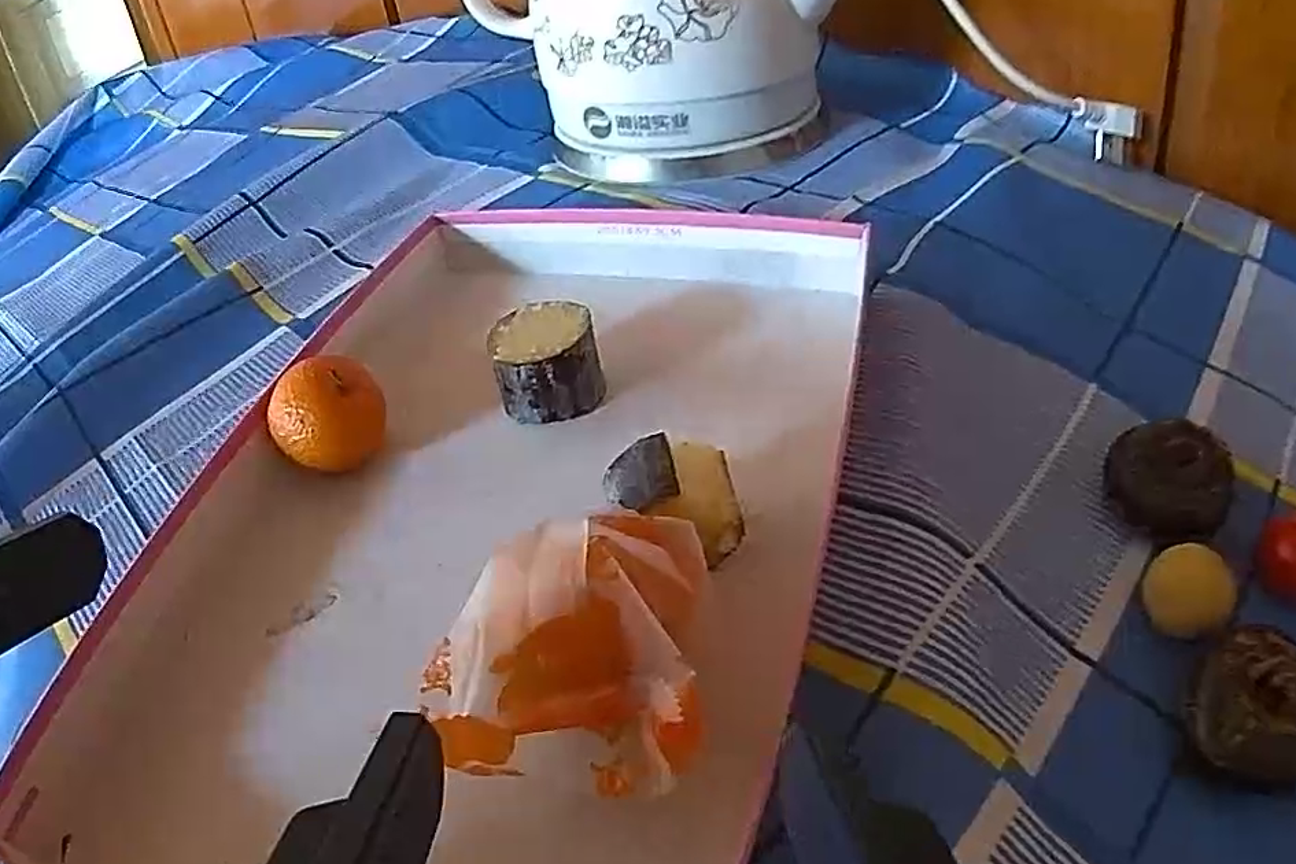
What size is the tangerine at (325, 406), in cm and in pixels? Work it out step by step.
True span ≈ 3.9 cm
Edges: (325, 354), (325, 473)
Apparent span = 473 - 354 = 119 px
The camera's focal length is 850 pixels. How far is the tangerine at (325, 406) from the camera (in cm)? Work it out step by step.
Depth = focal length · true span / apparent span = 850 · 3.9 / 119 = 27.9 cm
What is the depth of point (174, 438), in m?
0.32
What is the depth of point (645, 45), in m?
0.35
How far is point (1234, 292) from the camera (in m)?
0.29
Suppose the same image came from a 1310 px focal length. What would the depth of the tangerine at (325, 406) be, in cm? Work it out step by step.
Depth = focal length · true span / apparent span = 1310 · 3.9 / 119 = 42.9 cm
